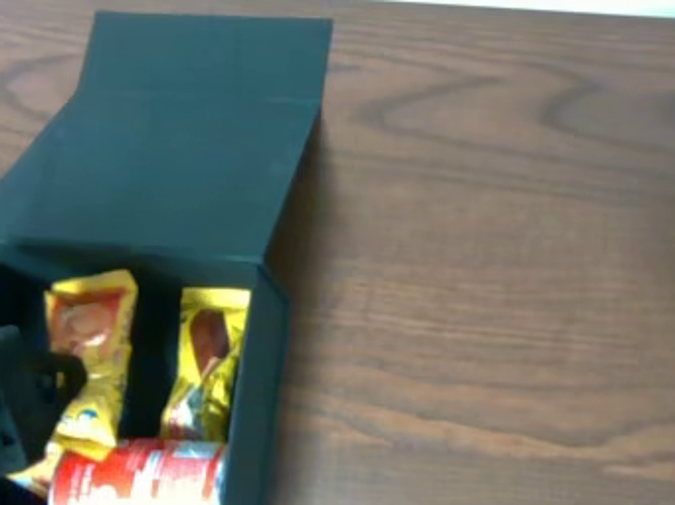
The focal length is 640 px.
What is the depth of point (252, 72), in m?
0.503
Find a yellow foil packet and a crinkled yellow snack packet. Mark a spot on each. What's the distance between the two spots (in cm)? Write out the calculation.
Yellow foil packet: pixel (214, 307), depth ≈ 43.5 cm
Crinkled yellow snack packet: pixel (92, 302), depth ≈ 39.9 cm
Difference in the image plane ≈ 6.8 cm
Depth difference = 43.5 - 39.9 = 3.6 cm
Distance = √(difference in the image plane² + depth difference²) = √(6.8² + 3.6²) = 7.7 cm
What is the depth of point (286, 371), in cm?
44.8
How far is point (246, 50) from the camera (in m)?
0.509
